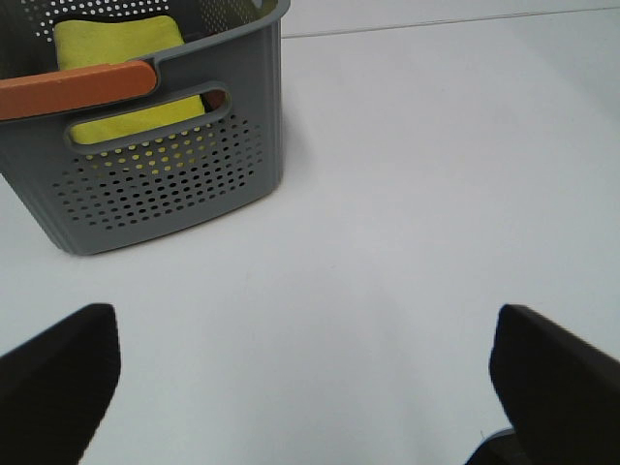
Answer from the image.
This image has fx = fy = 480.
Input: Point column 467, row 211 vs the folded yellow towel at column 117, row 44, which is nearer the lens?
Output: point column 467, row 211
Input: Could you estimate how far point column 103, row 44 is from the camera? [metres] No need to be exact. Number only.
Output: 0.52
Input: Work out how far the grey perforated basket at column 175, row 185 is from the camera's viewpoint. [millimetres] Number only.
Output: 399
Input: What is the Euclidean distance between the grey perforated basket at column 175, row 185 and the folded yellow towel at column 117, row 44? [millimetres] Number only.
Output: 224
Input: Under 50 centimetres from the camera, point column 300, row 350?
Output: yes
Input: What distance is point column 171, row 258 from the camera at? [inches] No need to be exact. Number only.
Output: 17
